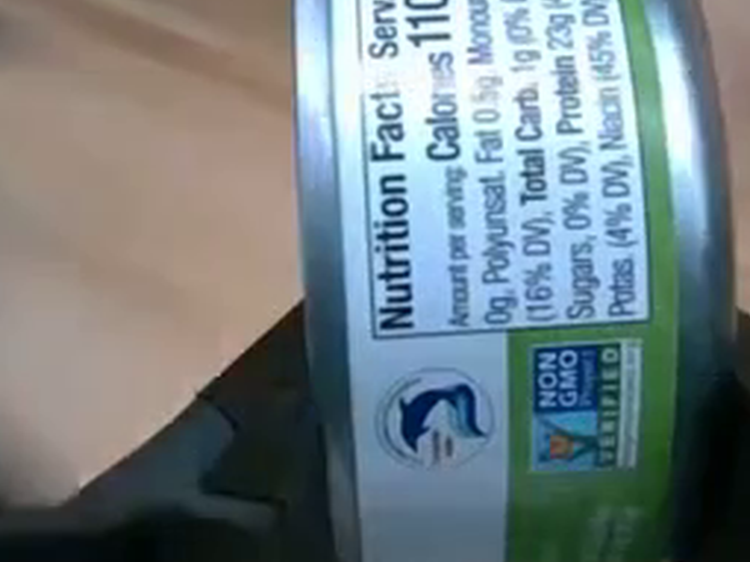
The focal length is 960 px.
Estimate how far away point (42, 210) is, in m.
0.429
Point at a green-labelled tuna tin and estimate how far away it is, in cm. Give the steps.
Location: (510, 119)
Edge pixels: (305, 234), (728, 210)
Size in the image = √((728 − 305)² + (234 − 210)²) = 424 px
Actual size ≈ 3.4 cm
Distance = focal length × actual size / size in the image = 960 × 3.4 / 424 = 7.7 cm
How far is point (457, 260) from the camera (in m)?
0.074
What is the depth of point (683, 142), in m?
0.077
